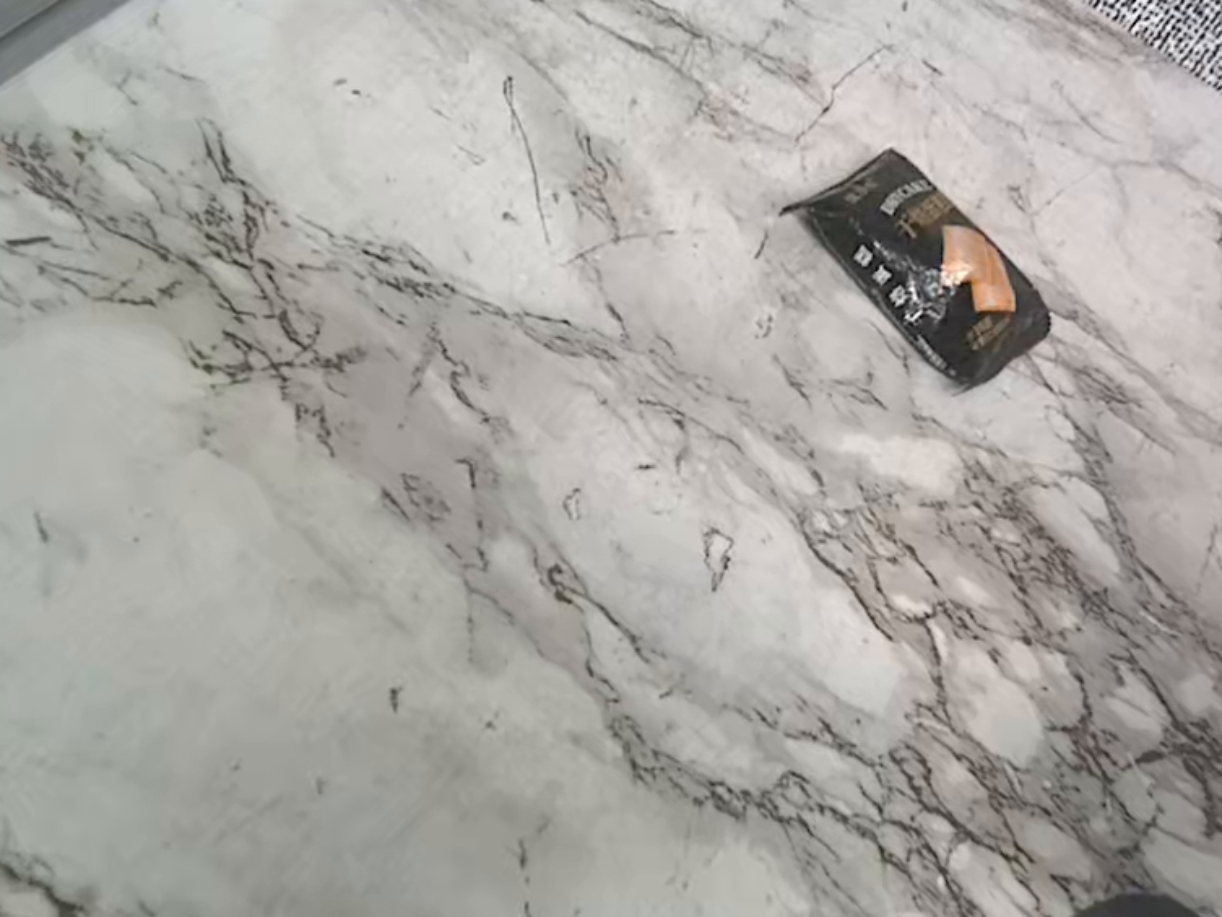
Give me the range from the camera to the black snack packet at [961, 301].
320 mm, roughly.
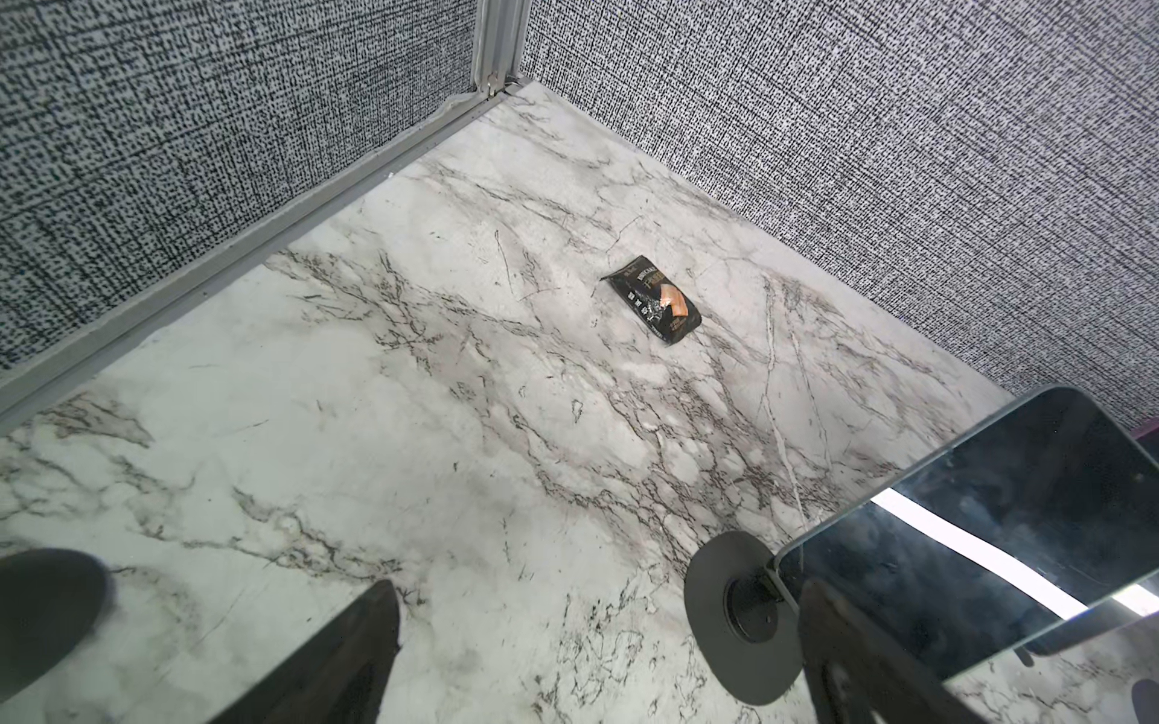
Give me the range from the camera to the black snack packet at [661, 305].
319 mm, roughly.
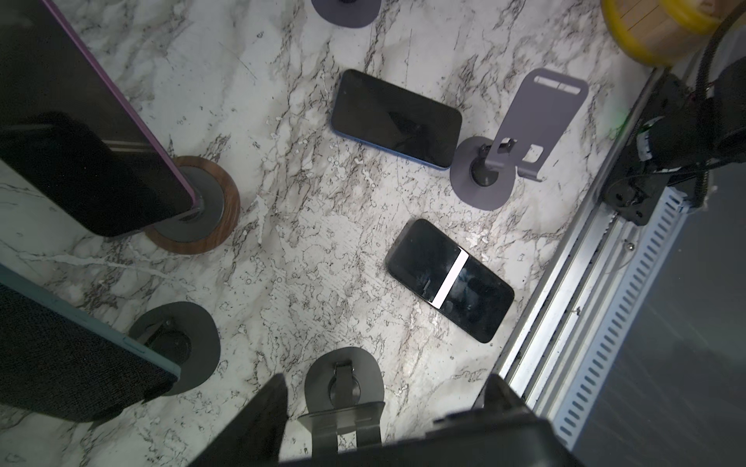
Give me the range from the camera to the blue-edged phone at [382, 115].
292 mm, roughly.
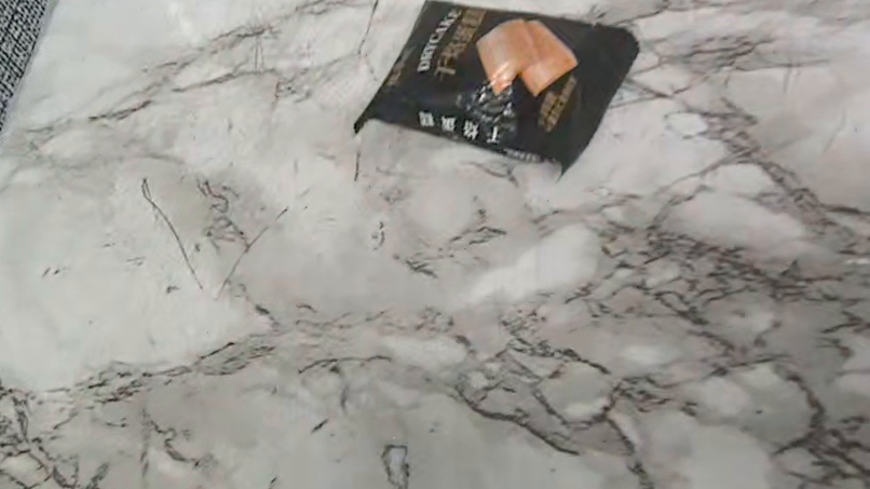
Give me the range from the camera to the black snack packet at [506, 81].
221 mm, roughly.
